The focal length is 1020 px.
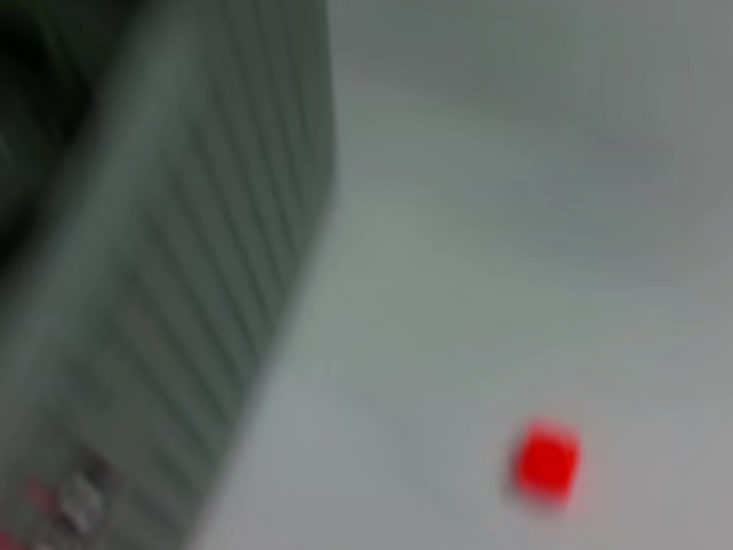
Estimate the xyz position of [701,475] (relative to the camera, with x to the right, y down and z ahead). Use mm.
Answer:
(106, 63, 326)

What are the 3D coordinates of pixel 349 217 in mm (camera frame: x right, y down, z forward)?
(-6, -21, 374)

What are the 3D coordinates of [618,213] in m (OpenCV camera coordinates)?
(0.090, -0.022, 0.368)

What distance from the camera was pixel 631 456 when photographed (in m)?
0.329

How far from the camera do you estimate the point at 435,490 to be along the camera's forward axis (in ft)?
1.076

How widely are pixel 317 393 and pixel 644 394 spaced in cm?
10.8

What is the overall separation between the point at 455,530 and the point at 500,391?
0.049m

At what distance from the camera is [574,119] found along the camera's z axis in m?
0.387

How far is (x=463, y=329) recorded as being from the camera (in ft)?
1.155

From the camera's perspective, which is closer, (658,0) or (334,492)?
(334,492)

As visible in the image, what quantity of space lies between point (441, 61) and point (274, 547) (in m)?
0.197

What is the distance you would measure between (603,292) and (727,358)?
0.148ft

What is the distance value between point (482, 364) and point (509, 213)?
0.060 meters

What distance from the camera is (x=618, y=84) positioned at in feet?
1.289

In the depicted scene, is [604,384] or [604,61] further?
[604,61]

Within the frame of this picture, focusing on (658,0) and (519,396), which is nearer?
(519,396)

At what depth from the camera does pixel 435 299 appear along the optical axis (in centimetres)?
35.8

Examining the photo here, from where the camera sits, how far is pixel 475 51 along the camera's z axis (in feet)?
1.326

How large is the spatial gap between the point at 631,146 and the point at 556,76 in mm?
41

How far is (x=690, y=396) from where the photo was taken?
1.107 ft

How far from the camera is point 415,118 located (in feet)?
1.285
